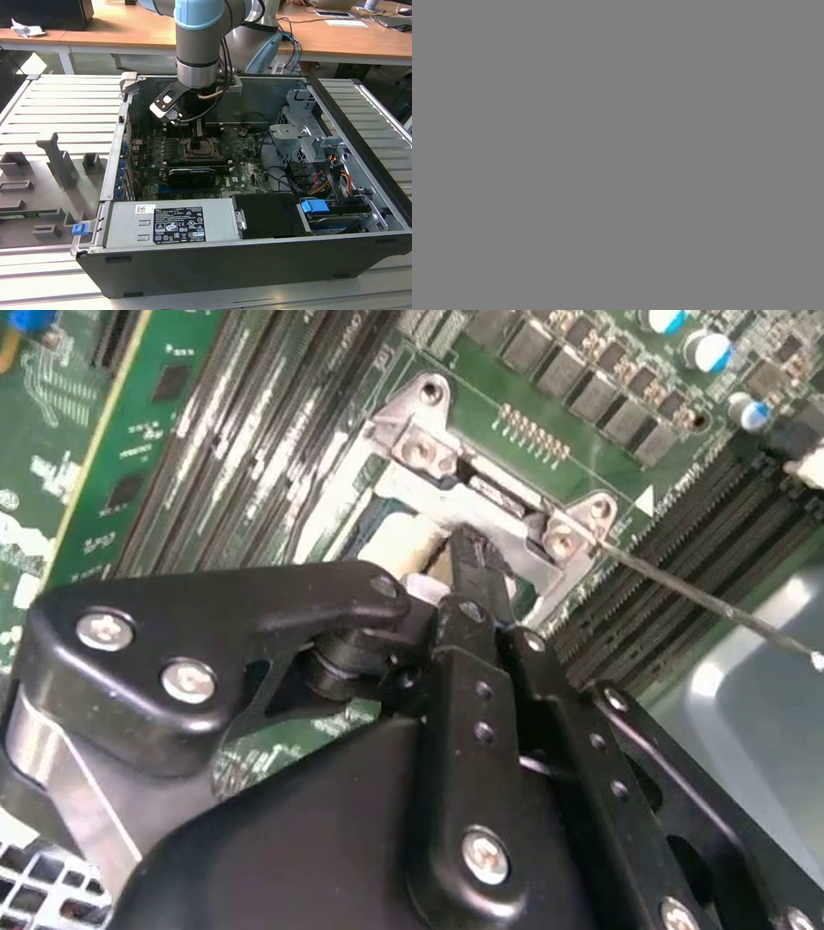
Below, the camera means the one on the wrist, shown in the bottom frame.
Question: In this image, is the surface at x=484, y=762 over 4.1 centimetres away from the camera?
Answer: yes

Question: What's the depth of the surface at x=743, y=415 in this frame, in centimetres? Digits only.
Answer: 13.7

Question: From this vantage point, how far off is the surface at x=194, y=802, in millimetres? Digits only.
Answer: 67

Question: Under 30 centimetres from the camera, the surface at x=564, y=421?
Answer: yes

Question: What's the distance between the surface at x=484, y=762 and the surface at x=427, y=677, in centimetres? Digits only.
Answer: 2.4

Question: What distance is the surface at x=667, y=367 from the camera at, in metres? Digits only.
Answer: 0.138

